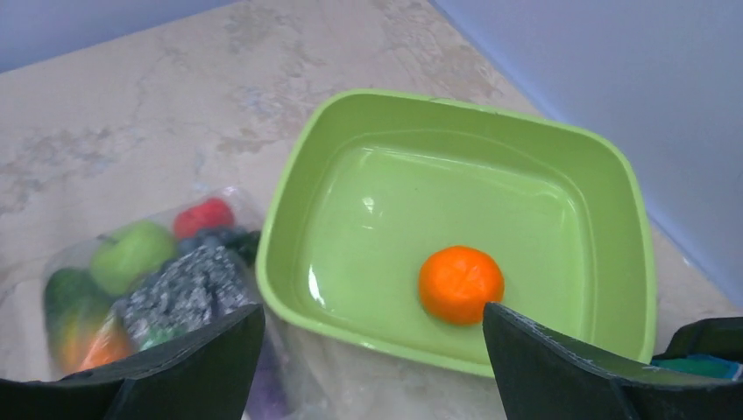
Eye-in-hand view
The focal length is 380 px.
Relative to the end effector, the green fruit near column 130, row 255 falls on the left.
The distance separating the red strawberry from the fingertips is 11.1 in.
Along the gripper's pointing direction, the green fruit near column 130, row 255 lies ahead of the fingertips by 5.8 in.
